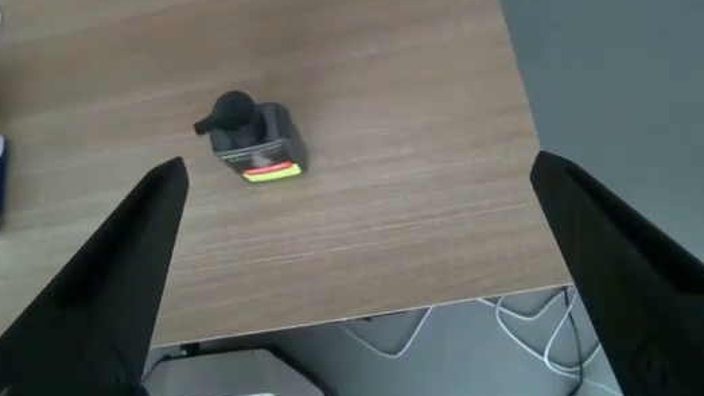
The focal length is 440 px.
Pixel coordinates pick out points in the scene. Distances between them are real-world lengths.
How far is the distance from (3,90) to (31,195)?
137 millimetres

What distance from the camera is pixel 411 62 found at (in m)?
0.46

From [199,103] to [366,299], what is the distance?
0.27m

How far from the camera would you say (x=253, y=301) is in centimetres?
41.0

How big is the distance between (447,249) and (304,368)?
2.533ft

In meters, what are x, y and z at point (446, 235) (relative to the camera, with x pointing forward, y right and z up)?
(0.418, 0.087, -0.035)

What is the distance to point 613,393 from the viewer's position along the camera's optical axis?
3.425 feet

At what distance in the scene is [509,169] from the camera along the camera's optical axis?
1.409ft

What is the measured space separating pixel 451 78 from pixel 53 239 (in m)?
0.44

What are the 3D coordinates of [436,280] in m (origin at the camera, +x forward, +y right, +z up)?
(0.410, 0.077, -0.076)

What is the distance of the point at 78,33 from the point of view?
1.585 ft

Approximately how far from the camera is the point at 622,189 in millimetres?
1114

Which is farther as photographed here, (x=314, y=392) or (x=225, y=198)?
(x=314, y=392)

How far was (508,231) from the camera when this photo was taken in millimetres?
418

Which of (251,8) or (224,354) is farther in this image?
(224,354)

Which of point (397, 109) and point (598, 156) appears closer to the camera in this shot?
point (397, 109)

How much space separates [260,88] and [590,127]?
981 millimetres

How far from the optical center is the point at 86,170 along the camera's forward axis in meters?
0.45

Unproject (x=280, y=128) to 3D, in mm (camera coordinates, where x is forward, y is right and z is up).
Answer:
(354, -58, 56)

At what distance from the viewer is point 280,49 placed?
1.534ft

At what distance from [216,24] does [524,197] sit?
14.60 inches
